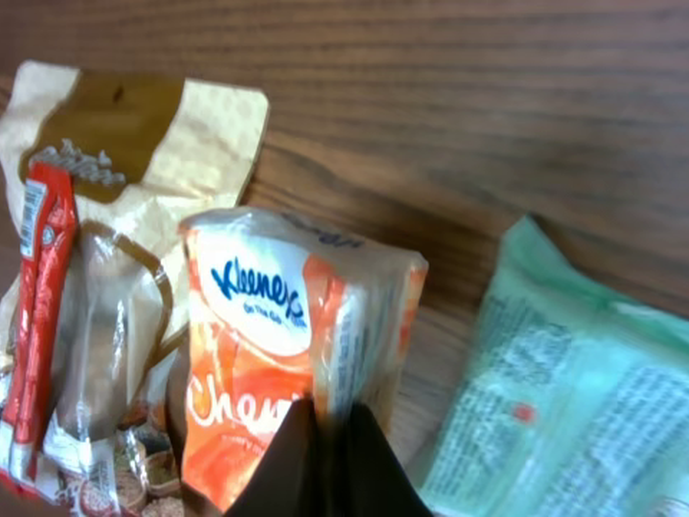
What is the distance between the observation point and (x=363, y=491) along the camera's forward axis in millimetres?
61

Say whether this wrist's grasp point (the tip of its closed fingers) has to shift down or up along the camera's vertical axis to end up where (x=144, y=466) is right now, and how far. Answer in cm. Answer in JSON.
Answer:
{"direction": "down", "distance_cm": 6.0}

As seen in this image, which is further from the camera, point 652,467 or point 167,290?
point 167,290

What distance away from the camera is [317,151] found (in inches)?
6.94

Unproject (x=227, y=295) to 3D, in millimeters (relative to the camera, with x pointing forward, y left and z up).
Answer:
(99, 25, -8)

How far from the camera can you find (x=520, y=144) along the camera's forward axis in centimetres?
14.6

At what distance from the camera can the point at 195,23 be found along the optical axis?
193 mm

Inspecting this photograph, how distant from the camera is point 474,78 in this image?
0.491 ft

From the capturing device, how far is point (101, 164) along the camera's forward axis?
19.8cm

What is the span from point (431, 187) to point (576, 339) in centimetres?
6.7

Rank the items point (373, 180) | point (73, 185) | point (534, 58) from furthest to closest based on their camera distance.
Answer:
point (73, 185) → point (373, 180) → point (534, 58)

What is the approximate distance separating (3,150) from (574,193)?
0.250 metres

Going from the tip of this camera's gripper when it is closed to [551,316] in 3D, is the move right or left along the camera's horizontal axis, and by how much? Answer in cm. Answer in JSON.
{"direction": "right", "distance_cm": 5.6}

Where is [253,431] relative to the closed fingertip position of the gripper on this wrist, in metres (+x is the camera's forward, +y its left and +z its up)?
(0.008, 0.019, -0.004)

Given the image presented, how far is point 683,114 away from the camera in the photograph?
128mm

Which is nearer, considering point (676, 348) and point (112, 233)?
point (676, 348)

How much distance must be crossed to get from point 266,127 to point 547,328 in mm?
126

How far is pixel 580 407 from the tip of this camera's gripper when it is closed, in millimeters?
70

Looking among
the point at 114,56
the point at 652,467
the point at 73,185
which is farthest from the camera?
the point at 114,56

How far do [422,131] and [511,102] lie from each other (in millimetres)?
29

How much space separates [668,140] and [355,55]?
0.333ft

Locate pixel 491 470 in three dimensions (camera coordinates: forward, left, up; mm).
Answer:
(140, -44, -63)

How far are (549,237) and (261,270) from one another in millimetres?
97

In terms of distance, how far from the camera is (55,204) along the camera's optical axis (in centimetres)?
19.4

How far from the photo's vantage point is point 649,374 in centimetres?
11.3

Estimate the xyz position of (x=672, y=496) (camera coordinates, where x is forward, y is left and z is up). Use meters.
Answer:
(0.116, -0.081, -0.059)

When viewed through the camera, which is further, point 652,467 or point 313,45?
point 313,45
